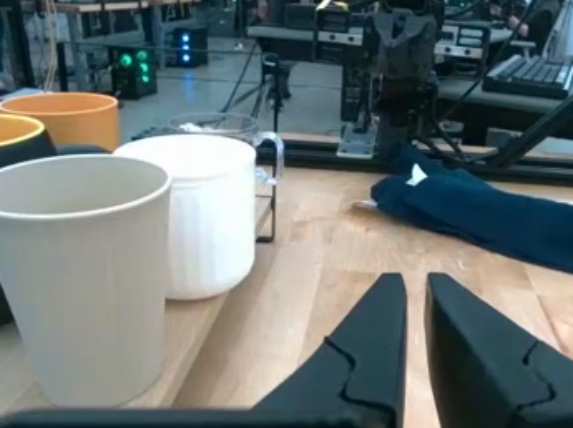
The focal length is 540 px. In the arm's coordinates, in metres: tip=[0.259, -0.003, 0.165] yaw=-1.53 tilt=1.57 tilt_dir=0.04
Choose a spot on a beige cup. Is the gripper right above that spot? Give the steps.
Beige cup: at (72, 294)
Where the gripper would land: below the picture
Offset right in the picture ~ -0.129 m
Offset up in the picture ~ 0.100 m
Picture right, in the arm's axes = (cos(yaw), sin(yaw)) = (cos(-1.53), sin(-1.53)) = (0.041, -0.999)
Picture up, in the arm's axes = (-sin(yaw), cos(yaw)) = (0.999, 0.041)
Move = offset right * picture right + offset up * picture up = -0.129 * (0.041, -0.999) + 0.100 * (0.999, 0.041) = (0.095, 0.133) m
New position = tip + move = (0.259, -0.003) + (0.095, 0.133) = (0.354, 0.130) m
Length of the move = sqrt(0.095**2 + 0.133**2) = 0.163 m
Lined up (within 0.02 m)? 0.163 >= 0.02, so no
